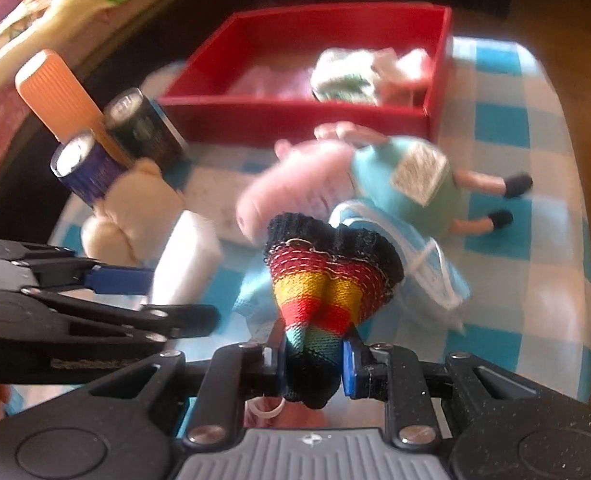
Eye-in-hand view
1. Of the spot at (556, 128) and the striped knitted sock near (326, 296), which sits deeper in the scene?
a) the striped knitted sock near (326, 296) b) the spot at (556, 128)
b
2. How far does the camera sit from the spot at (194, 90)?
a) 133.8 cm b) 249.4 cm c) 71.8 cm d) 38.6 cm
d
3. Estimate depth: the spot at (90, 131).
a) 46.9 cm b) 131.2 cm c) 28.1 cm d) 78.5 cm
c
4. How far does the camera sit from the spot at (293, 233)?
a) 27.1 cm b) 13.2 cm c) 112.8 cm d) 55.2 cm
b
5. which is deeper the spot at (333, 180) or the spot at (212, 66)
a) the spot at (212, 66) b) the spot at (333, 180)
a
